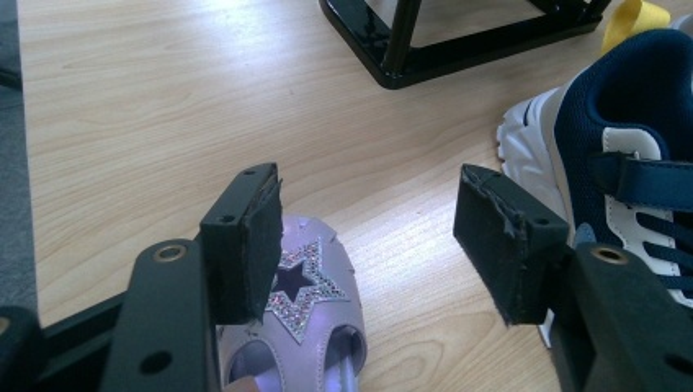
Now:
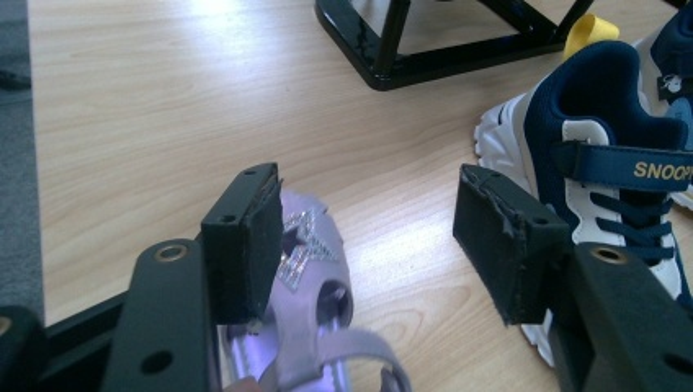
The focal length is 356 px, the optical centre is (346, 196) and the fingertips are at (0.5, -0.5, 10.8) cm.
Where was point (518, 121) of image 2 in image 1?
[548, 124]
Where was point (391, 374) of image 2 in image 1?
out of view
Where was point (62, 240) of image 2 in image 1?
[58, 274]
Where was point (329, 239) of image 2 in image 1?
[338, 272]
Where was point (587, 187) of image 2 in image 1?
[634, 208]
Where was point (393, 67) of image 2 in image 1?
[405, 62]
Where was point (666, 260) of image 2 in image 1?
out of view
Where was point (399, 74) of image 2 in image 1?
[412, 69]
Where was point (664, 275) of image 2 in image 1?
out of view
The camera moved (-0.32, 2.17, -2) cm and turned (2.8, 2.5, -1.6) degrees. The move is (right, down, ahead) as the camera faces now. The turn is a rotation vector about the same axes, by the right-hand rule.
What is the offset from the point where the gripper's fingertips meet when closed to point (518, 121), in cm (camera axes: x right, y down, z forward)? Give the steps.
Match in image 1: (548, 124)
Lens distortion: small
Corrected for the turn = (548, 124) rotated by (-2.8, -2.5, 1.6) degrees = (528, 149)
Parallax in y = 149 - 121 = 28 px
Pixels from centre = 149 - 196 = -47 px
Depth = (focal length * move down - pixels from centre * move ahead) / parallax = (356 * 2.17 - (-47) * (-2)) / 28 = (772.52 - 94) / 28 = 678.52 / 28 = 24.2 cm
Right of the camera = (x - centre x) * depth / focal length = (518 - 346) * 24.2 / 356 = 11.7 cm
Down from the camera = (y - centre y) * depth / focal length = (121 - 196) * 24.2 / 356 = -5.1 cm
From the fingertips = (right, down, depth) - fingertips = (11.7, -5.1, 24.2) - (0.5, -0.5, 10.8) = (11.2, -4.6, 13.4) cm
Between the fingers? no
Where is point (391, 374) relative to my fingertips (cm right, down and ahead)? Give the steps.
Match in image 1: out of view, so can't triangulate
Estimated depth ≈ 15.7 cm
Right of the camera ≈ 2.0 cm
Down from the camera ≈ 8.0 cm
From the fingertips = (right, down, depth) - fingertips = (2.0, 8.0, 15.7) - (0.5, -0.5, 10.8) = (1.5, 8.5, 4.9) cm
Between the fingers? no
